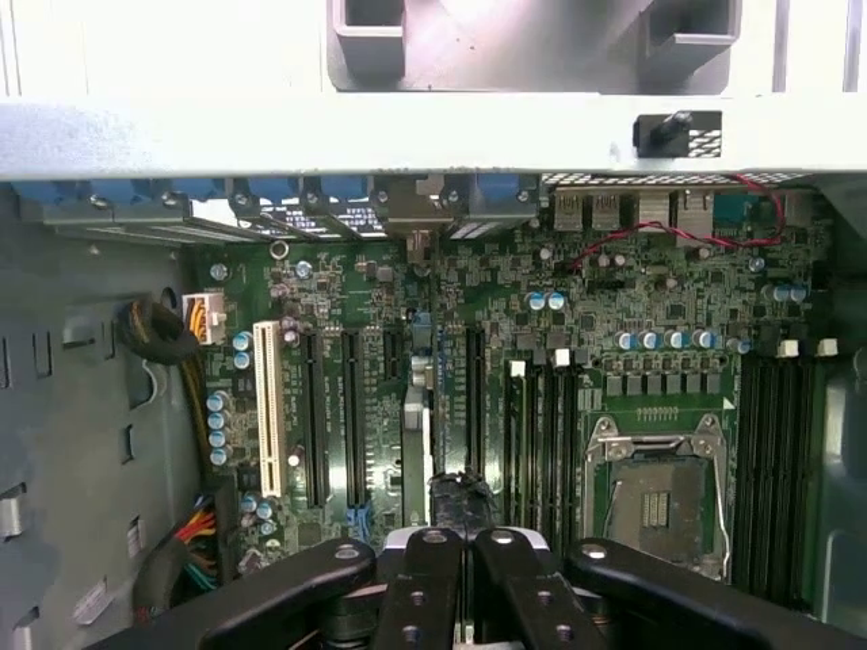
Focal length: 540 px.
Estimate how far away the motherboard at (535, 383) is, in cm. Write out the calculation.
Physical size ~ 27.3 cm
Endpoints: (207, 379), (739, 387)
Apparent size = sqrt((739 - 207)**2 + (387 - 379)**2) = 532 px
Distance from the camera = focal length * physical size / apparent size = 540 * 27.3 / 532 = 27.7 cm
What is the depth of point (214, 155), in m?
0.112
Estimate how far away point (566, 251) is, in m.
0.265
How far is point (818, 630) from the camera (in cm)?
7.6
